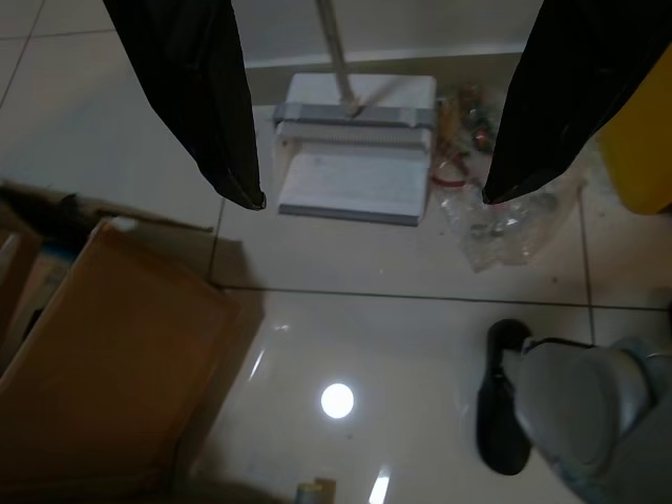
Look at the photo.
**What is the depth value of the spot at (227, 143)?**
78 mm

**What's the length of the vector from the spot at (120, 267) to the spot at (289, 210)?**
307 mm

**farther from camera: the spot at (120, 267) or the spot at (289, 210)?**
The spot at (289, 210)

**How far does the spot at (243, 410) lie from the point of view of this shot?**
575 mm

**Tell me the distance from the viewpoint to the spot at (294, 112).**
560 mm

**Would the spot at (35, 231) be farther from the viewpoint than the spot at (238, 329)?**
No

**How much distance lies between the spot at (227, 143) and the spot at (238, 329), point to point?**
554 mm

